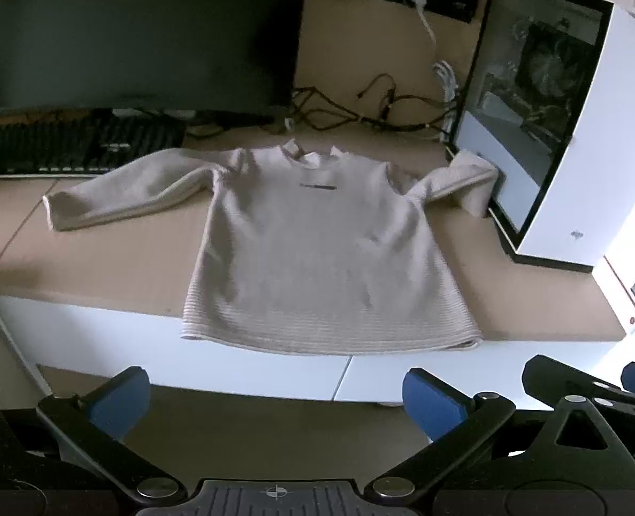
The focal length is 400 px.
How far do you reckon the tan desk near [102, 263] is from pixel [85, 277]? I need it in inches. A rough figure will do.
1
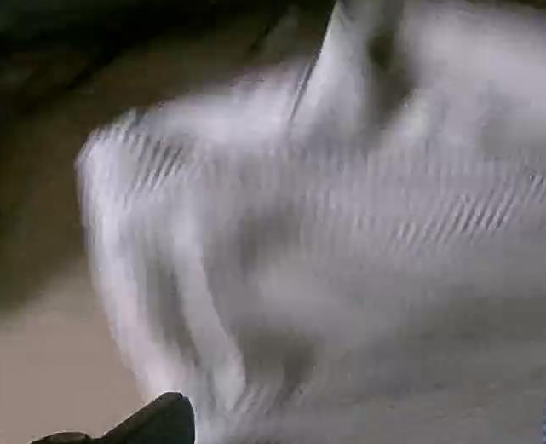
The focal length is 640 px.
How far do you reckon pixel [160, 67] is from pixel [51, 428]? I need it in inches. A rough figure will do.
11
